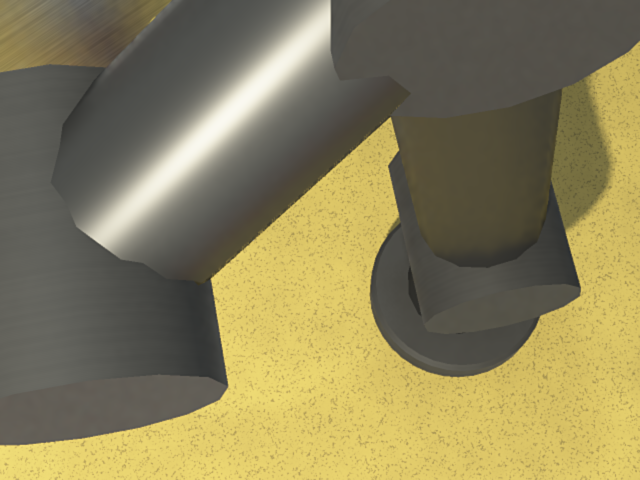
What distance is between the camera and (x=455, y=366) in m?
0.847

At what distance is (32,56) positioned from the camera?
71.8 cm

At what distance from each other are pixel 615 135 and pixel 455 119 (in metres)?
0.545

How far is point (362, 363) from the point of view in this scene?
882 mm

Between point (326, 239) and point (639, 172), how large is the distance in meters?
0.286

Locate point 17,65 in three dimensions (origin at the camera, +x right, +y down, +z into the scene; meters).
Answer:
(-0.206, -0.119, 0.714)

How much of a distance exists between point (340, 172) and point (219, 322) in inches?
6.78

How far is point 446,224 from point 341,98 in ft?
0.865

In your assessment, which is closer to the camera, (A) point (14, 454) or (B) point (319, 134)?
(B) point (319, 134)

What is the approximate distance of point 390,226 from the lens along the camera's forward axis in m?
0.921

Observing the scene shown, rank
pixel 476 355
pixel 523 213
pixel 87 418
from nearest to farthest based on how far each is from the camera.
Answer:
pixel 87 418, pixel 523 213, pixel 476 355

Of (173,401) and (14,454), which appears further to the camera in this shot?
(14,454)

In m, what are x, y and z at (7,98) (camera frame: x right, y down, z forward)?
(-0.113, -0.051, 0.379)

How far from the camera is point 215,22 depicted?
34.5cm

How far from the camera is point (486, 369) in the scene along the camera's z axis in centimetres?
86.2

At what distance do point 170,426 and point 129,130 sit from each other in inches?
21.55

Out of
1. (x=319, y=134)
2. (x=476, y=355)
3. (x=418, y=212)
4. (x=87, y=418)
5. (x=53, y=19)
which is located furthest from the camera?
(x=476, y=355)

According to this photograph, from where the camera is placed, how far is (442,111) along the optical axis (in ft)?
1.257

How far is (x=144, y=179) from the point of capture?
0.357 meters

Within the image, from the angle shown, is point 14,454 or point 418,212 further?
point 14,454

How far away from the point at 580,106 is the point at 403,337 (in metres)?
0.282

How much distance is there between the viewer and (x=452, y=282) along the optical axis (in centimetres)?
68.2

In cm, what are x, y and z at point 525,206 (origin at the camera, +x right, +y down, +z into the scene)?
(11.4, -1.9, 58.1)
